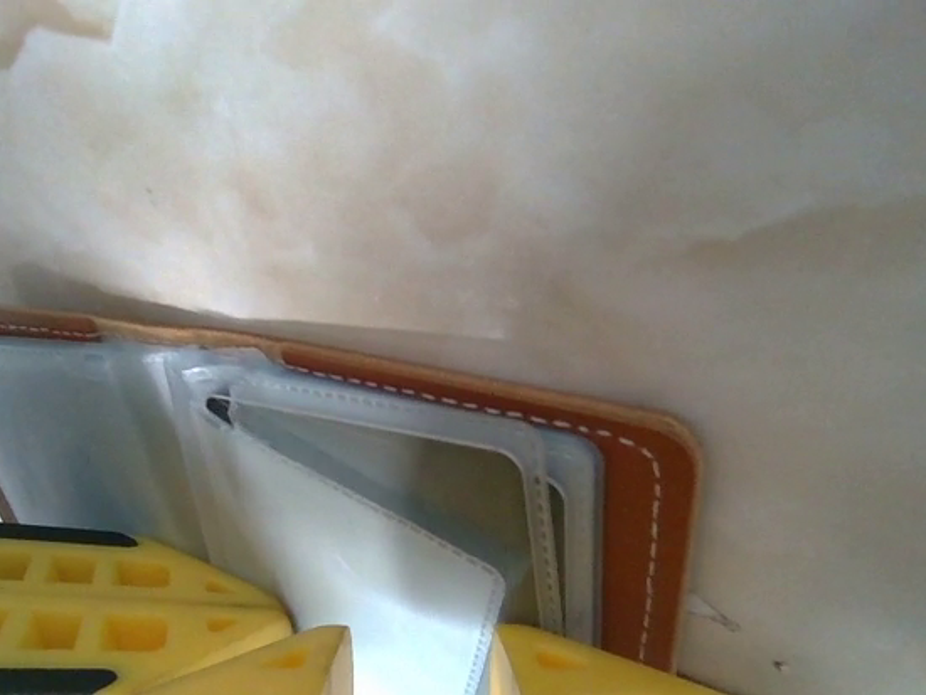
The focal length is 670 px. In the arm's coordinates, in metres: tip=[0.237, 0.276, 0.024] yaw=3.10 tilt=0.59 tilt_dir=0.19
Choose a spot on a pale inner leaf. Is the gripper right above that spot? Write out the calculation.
Pale inner leaf: pixel (386, 541)
Going straight down, the gripper lands at: (453, 613)
Offset right in the image: about -0.012 m
Offset up in the image: about 0.008 m
Image right, in the arm's axes = (cos(yaw), sin(yaw)) = (cos(3.10), sin(3.10)) = (-0.999, 0.042)
Image up, in the arm's axes = (-sin(yaw), cos(yaw)) = (-0.042, -0.999)
Move = offset right * image right + offset up * image up = -0.012 * (-0.999, 0.042) + 0.008 * (-0.042, -0.999) = (0.012, -0.008) m
Target = tip + move = (0.237, 0.276) + (0.012, -0.008) = (0.249, 0.268) m
Length of the move = sqrt(0.012^2 + (-0.008)^2) = 0.014 m
Lined up (within 0.02 m)? 0.014 < 0.02, so yes
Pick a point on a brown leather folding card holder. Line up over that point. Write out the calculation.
Brown leather folding card holder: pixel (645, 482)
Going straight down, the gripper lands at: (453, 613)
Offset right in the image: about 0.022 m
Offset up in the image: about 0.032 m
Image right, in the arm's axes = (cos(yaw), sin(yaw)) = (cos(3.10), sin(3.10)) = (-0.999, 0.042)
Image up, in the arm's axes = (-sin(yaw), cos(yaw)) = (-0.042, -0.999)
Move = offset right * image right + offset up * image up = 0.022 * (-0.999, 0.042) + 0.032 * (-0.042, -0.999) = (-0.023, -0.031) m
Target = tip + move = (0.237, 0.276) + (-0.023, -0.031) = (0.214, 0.245) m
Length of the move = sqrt((-0.023)^2 + (-0.031)^2) = 0.039 m
Lined up before moving (within 0.02 m)? 0.039 >= 0.02, so no
